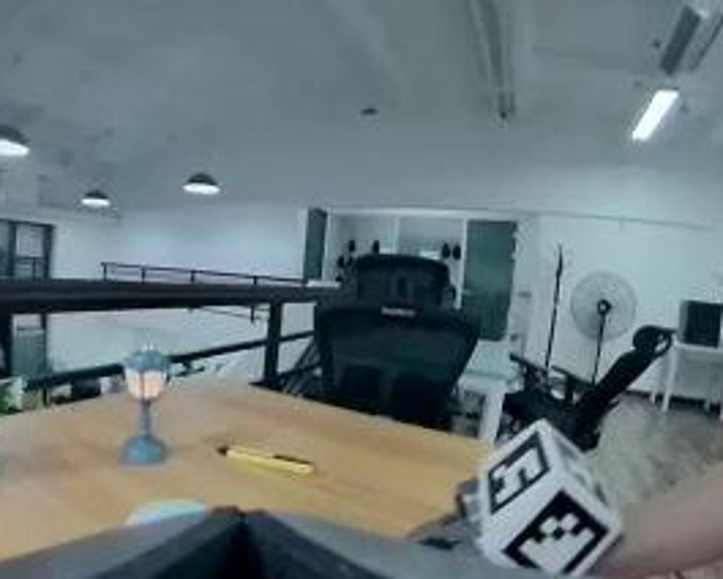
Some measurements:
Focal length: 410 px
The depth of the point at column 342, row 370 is 1.38 m.
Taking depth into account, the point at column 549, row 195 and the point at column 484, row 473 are 5.74 m apart.
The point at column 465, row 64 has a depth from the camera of 4.26 m.
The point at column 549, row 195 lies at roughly 5.34 m from the camera.
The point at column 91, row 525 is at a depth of 0.36 m.
